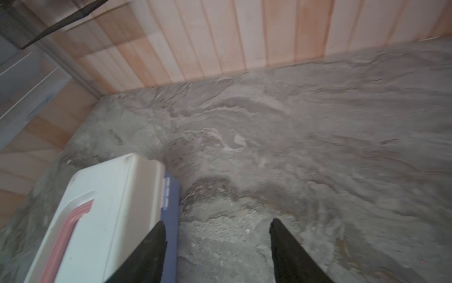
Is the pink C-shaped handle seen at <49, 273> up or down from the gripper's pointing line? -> down
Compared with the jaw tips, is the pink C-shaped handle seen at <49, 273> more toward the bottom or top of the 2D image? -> bottom
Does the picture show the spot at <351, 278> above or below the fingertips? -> below
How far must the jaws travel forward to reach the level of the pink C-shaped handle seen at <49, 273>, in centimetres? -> 4.2 cm
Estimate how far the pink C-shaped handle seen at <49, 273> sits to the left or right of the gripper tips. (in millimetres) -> left by 199 mm
